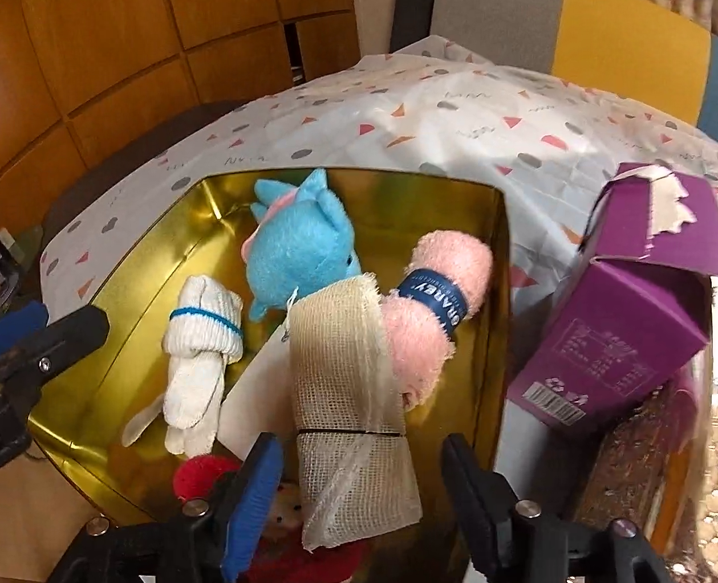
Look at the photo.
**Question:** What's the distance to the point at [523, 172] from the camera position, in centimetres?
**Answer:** 35 cm

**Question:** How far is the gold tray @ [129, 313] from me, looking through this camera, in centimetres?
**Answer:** 25 cm

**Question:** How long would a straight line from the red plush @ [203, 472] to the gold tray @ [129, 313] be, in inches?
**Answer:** 7 in

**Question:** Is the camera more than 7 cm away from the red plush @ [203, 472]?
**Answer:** yes

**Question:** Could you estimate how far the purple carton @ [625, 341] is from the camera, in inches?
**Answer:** 4 in

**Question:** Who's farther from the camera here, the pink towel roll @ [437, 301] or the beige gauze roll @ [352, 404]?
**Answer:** the pink towel roll

